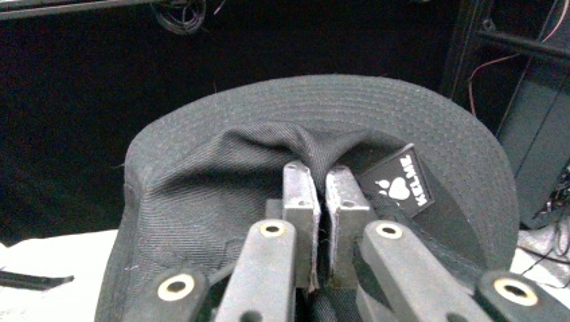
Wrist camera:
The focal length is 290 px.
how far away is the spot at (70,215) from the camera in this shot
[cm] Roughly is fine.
114

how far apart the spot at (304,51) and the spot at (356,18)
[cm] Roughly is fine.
21

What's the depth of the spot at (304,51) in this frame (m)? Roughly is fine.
1.03

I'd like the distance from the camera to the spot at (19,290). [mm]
1021

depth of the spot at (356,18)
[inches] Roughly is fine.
39

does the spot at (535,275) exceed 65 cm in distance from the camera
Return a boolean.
True

